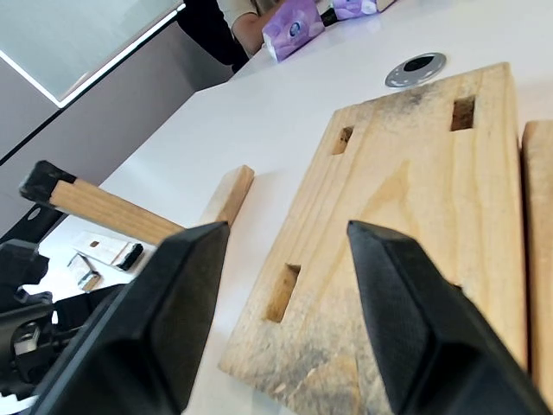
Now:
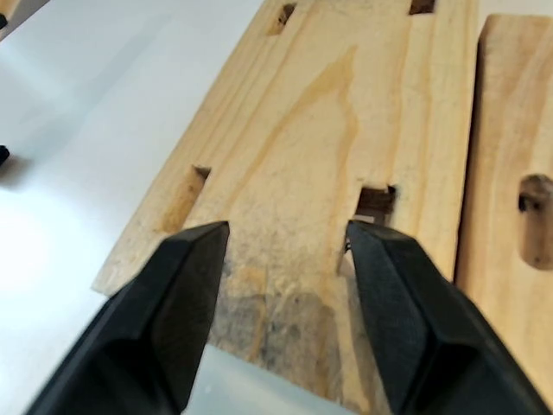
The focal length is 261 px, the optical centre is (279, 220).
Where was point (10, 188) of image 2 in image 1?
hidden
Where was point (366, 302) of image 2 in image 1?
on the gripper
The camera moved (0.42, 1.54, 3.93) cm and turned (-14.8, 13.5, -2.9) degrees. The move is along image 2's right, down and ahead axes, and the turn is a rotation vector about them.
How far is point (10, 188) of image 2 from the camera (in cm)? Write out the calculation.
In image 1: hidden, so can't triangulate
Depth by eye ~ 23.2 cm
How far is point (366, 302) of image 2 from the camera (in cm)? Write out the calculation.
In image 1: it moves with the camera, so can't triangulate
Depth by eye ~ 8.0 cm
